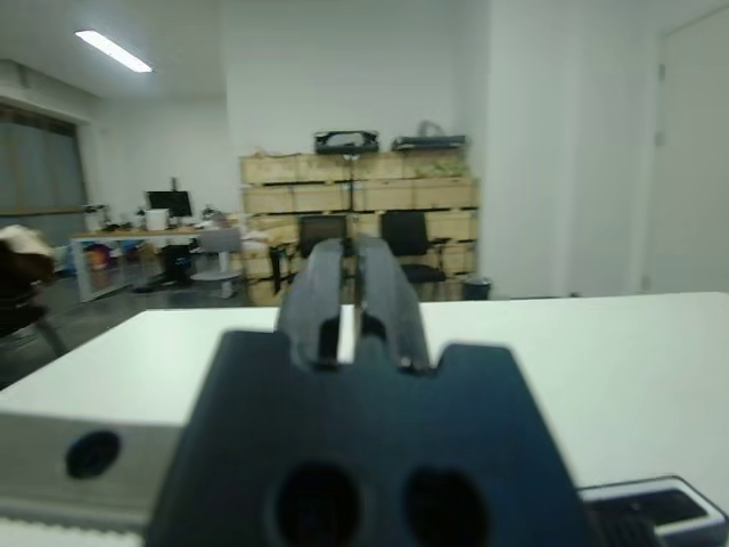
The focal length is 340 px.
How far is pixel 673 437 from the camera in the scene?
0.328 metres

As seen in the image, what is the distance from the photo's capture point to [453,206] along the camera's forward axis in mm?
2452

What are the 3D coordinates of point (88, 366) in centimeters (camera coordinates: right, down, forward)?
(-40.3, 14.1, 51.7)

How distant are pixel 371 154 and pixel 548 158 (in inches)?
46.44

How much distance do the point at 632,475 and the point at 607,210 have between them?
2538 millimetres

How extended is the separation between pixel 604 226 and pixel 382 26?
2.188m

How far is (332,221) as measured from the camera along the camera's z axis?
89.38 inches

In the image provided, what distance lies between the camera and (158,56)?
10.115 ft

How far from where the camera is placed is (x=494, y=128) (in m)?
2.221

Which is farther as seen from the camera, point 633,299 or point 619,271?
point 619,271

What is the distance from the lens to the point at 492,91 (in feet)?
7.134

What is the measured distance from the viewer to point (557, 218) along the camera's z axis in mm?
2301

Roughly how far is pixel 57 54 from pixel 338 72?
2.612m

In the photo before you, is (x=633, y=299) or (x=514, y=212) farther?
(x=514, y=212)

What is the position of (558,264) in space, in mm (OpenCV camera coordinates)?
(1484, -76, 2361)

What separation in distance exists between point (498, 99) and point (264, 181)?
5.439 feet

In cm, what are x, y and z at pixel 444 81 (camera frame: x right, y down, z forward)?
(77.5, -155.3, 267.9)

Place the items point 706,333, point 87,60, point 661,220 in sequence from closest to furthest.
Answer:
point 706,333 < point 661,220 < point 87,60

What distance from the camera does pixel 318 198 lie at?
7.953 feet

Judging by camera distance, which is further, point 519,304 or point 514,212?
point 514,212

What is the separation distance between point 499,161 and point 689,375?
6.987 feet

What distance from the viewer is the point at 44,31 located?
2.615 meters

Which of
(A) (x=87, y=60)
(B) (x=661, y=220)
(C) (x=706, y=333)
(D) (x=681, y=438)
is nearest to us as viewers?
(D) (x=681, y=438)
